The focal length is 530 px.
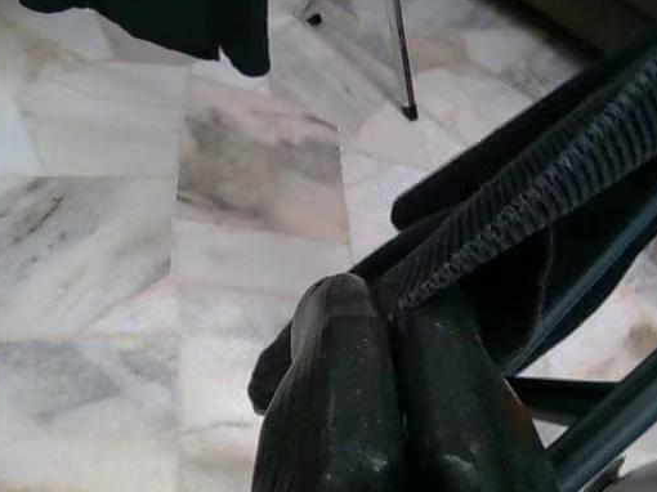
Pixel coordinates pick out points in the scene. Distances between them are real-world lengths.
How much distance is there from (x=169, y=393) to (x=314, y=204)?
417mm

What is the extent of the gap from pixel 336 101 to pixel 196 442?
0.736 metres

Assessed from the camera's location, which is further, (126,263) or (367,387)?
(126,263)

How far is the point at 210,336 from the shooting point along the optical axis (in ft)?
2.656

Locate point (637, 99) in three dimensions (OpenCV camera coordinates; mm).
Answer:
(39, -19, 65)

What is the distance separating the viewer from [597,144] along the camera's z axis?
0.066 meters

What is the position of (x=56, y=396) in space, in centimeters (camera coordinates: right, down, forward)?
(-38.3, 21.1, 73.0)

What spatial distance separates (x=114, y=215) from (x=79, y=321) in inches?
7.74

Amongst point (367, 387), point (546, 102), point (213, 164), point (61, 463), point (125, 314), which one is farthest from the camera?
point (213, 164)

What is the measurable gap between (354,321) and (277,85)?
1.115 metres

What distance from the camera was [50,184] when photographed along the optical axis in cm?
91.3

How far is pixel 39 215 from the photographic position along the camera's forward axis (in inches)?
34.61

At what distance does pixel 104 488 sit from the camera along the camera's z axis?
678 millimetres

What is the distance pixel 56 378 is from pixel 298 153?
0.571 metres

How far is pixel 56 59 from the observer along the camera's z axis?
107.1 centimetres

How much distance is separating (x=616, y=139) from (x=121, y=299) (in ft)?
2.763

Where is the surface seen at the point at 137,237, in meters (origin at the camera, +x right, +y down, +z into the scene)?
(-0.321, -0.014, 0.881)

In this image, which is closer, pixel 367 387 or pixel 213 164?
pixel 367 387

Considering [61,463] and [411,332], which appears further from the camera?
[61,463]

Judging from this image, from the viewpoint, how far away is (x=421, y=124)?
112.6cm

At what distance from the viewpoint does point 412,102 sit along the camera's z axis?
43.86 inches

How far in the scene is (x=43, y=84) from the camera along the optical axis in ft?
3.383

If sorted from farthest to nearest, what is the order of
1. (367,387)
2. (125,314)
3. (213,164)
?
(213,164), (125,314), (367,387)
